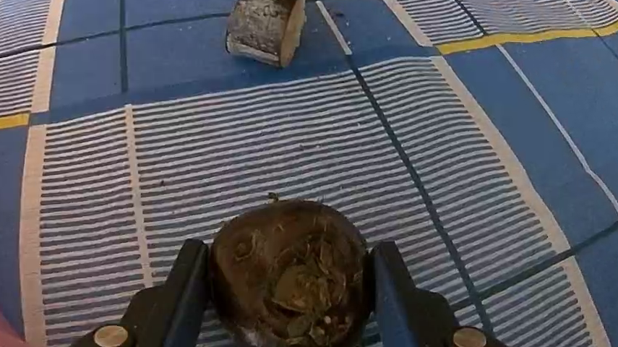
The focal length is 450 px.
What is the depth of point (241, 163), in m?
0.151
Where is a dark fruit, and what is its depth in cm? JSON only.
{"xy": [288, 263], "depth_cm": 10.2}
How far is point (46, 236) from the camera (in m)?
0.127
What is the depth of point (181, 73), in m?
0.178
